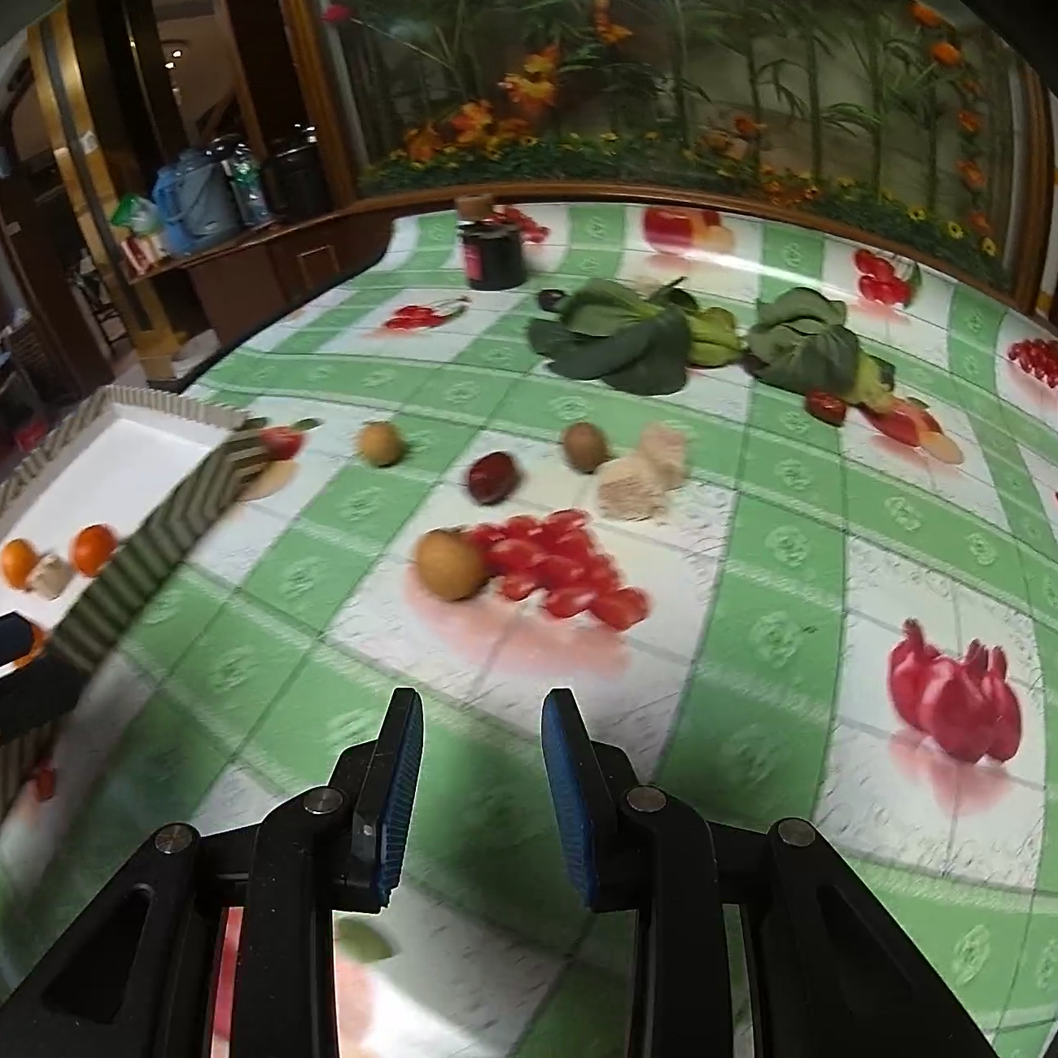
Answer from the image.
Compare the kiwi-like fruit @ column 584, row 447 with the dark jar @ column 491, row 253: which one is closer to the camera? The kiwi-like fruit.
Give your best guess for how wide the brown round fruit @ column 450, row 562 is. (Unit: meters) 0.026 m.
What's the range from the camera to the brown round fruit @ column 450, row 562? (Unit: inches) 7.3 in.
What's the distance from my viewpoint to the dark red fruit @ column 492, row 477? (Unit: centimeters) 21.6 cm.
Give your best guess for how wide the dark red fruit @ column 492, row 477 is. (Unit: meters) 0.027 m.
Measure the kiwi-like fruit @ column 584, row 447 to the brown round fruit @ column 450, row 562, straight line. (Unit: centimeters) 8.8 cm.
